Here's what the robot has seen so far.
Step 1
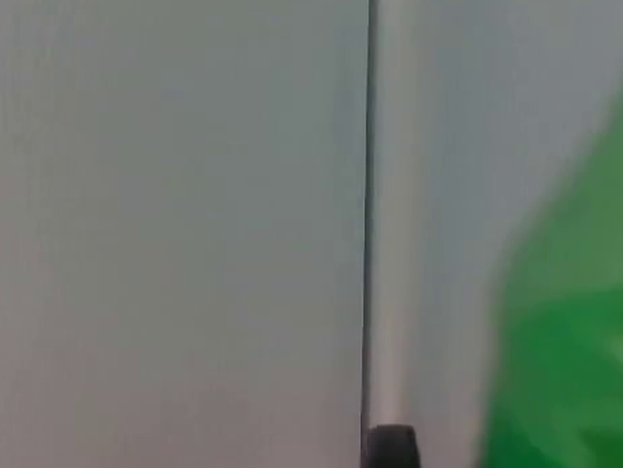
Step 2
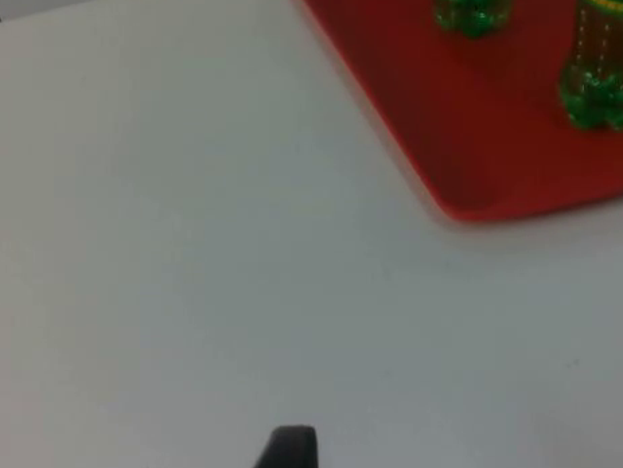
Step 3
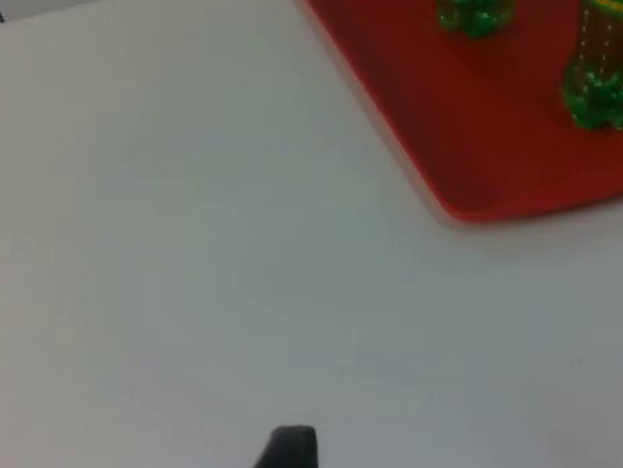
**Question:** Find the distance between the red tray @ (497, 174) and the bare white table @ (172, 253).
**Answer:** That's roughly 0.220 m.

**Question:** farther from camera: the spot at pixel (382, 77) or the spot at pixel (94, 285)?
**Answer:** The spot at pixel (382, 77), I'd say.

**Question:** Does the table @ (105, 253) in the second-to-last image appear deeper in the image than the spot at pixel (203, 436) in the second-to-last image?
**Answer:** yes

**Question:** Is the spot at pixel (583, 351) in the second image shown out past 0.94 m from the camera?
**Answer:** no

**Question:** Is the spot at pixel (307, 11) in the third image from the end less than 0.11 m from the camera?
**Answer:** no

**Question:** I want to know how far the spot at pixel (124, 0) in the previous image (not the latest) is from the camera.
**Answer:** About 0.729 m.

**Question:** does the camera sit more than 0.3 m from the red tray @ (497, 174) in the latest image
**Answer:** yes

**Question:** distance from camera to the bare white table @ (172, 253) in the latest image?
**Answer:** About 0.533 m from the camera.

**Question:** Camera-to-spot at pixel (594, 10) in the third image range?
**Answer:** Its depth is about 0.514 m.

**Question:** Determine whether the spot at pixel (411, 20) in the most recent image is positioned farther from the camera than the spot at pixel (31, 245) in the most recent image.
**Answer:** yes

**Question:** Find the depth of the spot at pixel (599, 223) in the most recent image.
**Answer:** Close to 0.517 m.

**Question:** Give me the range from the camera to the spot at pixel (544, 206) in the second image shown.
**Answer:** The depth is 0.513 m.

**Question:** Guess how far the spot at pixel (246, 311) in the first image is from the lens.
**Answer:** Around 0.230 m.

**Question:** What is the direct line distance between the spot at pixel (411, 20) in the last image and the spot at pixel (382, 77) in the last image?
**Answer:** About 0.076 m, straight-line.

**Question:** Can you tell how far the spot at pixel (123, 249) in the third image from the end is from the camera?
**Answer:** Depth: 0.213 m.

